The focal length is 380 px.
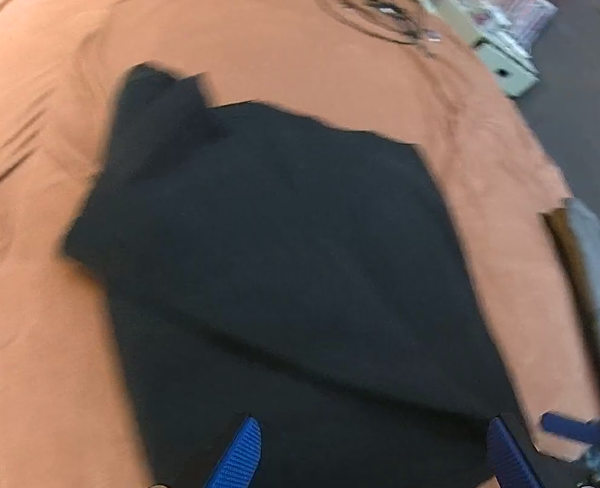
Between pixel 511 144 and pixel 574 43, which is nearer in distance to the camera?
pixel 511 144

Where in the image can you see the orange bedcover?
(4, 321)

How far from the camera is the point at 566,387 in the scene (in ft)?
1.072

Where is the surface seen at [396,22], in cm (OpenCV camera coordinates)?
(16.8, -46.3, 65.3)

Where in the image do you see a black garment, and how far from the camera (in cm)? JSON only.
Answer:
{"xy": [295, 273], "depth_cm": 25.2}

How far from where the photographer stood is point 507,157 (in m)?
0.541

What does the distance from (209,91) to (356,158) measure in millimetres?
159

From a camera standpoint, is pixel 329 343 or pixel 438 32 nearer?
pixel 329 343

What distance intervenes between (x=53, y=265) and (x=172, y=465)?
0.468 feet

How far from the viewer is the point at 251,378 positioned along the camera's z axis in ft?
0.667

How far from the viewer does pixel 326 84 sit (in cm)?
42.4

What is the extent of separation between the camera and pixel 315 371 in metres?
0.218

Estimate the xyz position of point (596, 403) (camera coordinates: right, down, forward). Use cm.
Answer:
(38.4, 19.5, 34.2)

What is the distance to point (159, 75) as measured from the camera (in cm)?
31.5

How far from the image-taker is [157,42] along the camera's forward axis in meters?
0.352

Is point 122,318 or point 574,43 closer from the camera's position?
point 122,318

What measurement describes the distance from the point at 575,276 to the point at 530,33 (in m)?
1.538

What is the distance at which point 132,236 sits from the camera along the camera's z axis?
0.737ft

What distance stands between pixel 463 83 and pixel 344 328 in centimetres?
61.5
